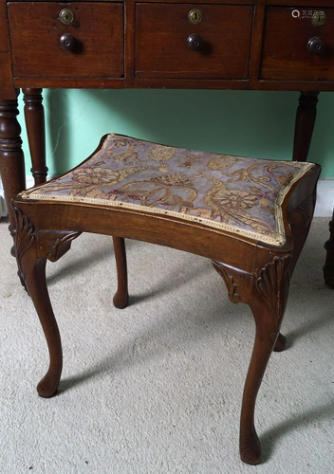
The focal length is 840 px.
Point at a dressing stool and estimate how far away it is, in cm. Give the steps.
Pixel: (179, 219)
Opposite edges: (11, 205), (299, 253)
Apparent size = √((299 - 11)² + (253 - 205)²) = 292 px
Physical size ≈ 52.3 cm
Depth = focal length × physical size / apparent size = 840 × 52.3 / 292 = 150.5 cm
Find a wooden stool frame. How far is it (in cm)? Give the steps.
Pixel: (222, 247)
Opposite edges: (17, 245), (287, 290)
Apparent size = √((287 - 17)² + (290 - 245)²) = 274 px
Physical size ≈ 48.5 cm
Depth = focal length × physical size / apparent size = 840 × 48.5 / 274 = 148.7 cm
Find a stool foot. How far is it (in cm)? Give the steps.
Pixel: (250, 448)
Opposite edges: (249, 433), (251, 464)
Apparent size = √((251 - 249)² + (464 - 433)²) = 31 px
Physical size ≈ 5.5 cm
Depth = focal length × physical size / apparent size = 840 × 5.5 / 31 = 149.0 cm
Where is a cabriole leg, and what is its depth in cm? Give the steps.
Pixel: (263, 346)
Opposite edges: (244, 460), (276, 257)
Apparent size = √((276 - 244)² + (460 - 257)²) = 206 px
Physical size ≈ 34.5 cm
Depth = focal length × physical size / apparent size = 840 × 34.5 / 206 = 140.7 cm
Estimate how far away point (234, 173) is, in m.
1.58
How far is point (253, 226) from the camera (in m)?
1.40
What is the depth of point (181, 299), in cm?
200.7
